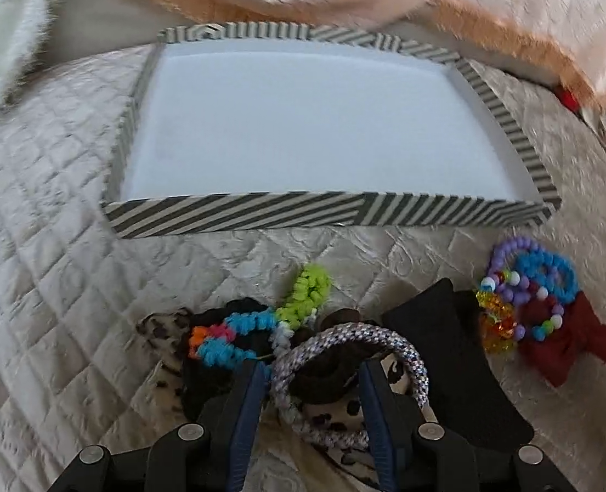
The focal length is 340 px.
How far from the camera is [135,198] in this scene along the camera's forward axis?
0.20m

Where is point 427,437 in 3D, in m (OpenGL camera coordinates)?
(0.030, -0.046, -0.069)

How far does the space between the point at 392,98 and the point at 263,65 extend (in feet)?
0.41

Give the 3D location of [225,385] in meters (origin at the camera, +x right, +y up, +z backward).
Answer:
(-0.029, -0.051, -0.115)

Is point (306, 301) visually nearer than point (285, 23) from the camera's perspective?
Yes

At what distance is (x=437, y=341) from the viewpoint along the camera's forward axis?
0.15 metres

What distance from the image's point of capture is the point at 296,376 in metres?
0.12

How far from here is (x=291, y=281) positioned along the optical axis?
0.19 meters

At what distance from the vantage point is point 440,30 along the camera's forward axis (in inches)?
14.44

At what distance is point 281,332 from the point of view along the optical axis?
14.5 cm

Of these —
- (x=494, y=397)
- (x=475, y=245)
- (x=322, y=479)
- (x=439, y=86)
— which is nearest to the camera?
(x=322, y=479)

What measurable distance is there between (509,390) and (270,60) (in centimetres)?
34.4

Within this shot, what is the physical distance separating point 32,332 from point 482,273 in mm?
297

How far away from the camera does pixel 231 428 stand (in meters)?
0.07

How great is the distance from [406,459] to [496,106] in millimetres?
341

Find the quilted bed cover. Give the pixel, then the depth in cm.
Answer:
[39, 297], 16.1 cm

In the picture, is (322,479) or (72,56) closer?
(322,479)

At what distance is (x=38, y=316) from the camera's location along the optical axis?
0.15 m
